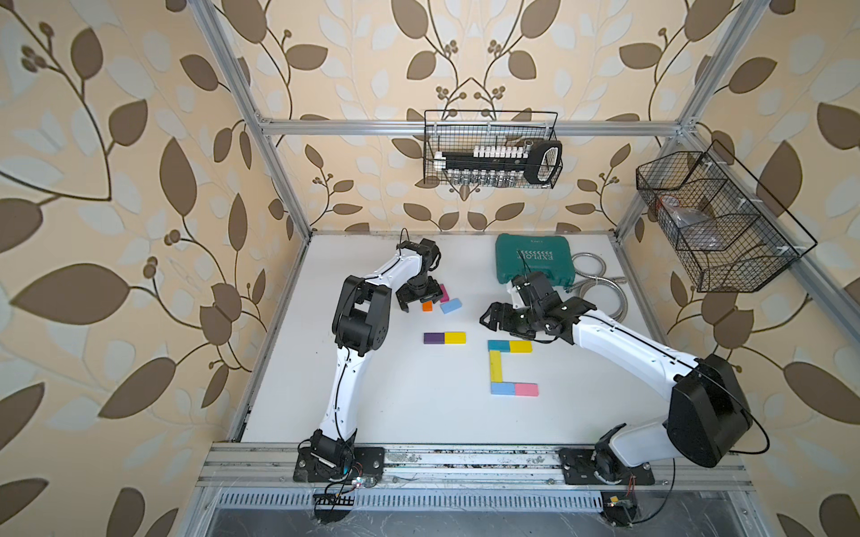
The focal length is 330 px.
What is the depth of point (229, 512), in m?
0.698
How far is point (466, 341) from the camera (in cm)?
95.2
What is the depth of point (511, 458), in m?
0.758
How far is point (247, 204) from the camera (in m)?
0.914
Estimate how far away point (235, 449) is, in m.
0.785
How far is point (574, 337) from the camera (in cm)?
59.2
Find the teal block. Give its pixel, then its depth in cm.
(492, 346), 93.1 cm
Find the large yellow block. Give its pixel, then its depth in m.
(456, 337), 0.949 m
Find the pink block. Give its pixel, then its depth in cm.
(522, 389), 85.2 cm
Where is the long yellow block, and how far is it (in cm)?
(496, 356), 91.9 cm
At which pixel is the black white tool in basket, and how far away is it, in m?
(540, 161), 0.853 m
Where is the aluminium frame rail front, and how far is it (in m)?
(228, 465), 0.766 m
